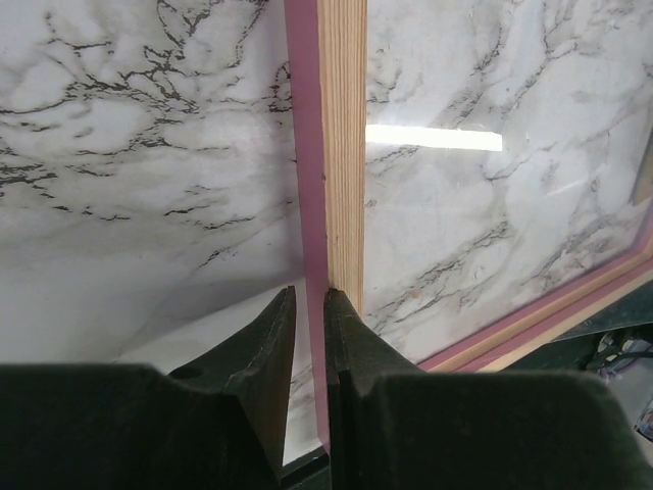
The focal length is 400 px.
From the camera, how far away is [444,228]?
0.198 meters

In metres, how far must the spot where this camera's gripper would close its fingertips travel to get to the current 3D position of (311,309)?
0.022

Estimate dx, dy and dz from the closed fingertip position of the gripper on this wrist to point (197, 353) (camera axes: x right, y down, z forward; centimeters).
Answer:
(-4.5, 2.1, 0.5)

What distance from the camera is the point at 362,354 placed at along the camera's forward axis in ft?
0.280

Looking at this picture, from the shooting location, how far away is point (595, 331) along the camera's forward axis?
0.394m

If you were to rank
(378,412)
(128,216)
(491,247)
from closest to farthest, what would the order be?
(378,412) → (128,216) → (491,247)

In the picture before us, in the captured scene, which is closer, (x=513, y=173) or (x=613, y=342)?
(x=513, y=173)

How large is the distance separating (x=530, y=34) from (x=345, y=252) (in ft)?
0.408

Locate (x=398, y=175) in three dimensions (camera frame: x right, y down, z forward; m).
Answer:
(0.029, -0.031, 0.167)

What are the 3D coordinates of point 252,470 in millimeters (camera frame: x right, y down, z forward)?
(-13, 38, 69)

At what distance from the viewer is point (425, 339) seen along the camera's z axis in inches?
9.39

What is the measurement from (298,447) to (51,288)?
157 mm

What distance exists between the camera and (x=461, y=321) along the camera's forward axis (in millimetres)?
251

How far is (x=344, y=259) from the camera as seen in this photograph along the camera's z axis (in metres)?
0.150

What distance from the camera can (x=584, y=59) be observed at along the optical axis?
19.6 cm

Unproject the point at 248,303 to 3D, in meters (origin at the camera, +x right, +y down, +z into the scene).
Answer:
(-0.032, 0.021, 0.156)

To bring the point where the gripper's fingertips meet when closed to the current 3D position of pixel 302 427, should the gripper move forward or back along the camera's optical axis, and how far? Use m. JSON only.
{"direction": "forward", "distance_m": 0.064}

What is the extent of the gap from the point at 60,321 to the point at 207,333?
4.9 centimetres

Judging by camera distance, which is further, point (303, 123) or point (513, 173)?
point (513, 173)

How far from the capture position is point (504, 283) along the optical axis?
25.8 centimetres

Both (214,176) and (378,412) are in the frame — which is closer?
(378,412)

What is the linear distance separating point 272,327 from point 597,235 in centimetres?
29.6

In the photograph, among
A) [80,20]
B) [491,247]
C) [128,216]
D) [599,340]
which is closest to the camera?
[80,20]

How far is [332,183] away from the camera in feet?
0.432

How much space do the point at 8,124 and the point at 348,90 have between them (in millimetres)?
89

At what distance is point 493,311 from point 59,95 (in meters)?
0.259

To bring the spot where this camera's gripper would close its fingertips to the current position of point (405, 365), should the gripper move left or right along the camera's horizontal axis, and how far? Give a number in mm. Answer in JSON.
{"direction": "right", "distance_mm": 22}
